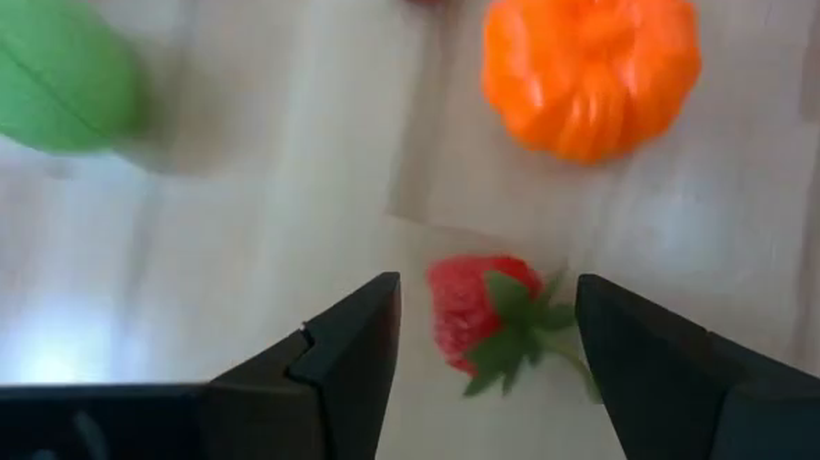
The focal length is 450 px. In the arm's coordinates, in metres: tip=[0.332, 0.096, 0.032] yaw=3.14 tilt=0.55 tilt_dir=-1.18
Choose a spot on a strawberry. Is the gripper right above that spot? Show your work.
Strawberry: pixel (479, 317)
Spot straight below the gripper: (490, 292)
Offset right in the picture ≈ -0.002 m
Offset up in the picture ≈ -0.005 m
Picture right, in the arm's axes = (cos(yaw), sin(yaw)) = (cos(3.14), sin(3.14)) = (-1.000, 0.002)
Picture up, in the arm's axes = (-sin(yaw), cos(yaw)) = (-0.002, -1.000)
Move = offset right × picture right + offset up × picture up = -0.002 × (-1.000, 0.002) + (-0.005) × (-0.002, -1.000) = (0.002, 0.005) m
Target = tip + move = (0.332, 0.096) + (0.002, 0.005) = (0.334, 0.101) m
Length of the move = √(0.002² + 0.005²) = 0.005 m
Lined up (within 0.02 m)? 0.005 < 0.02, so yes
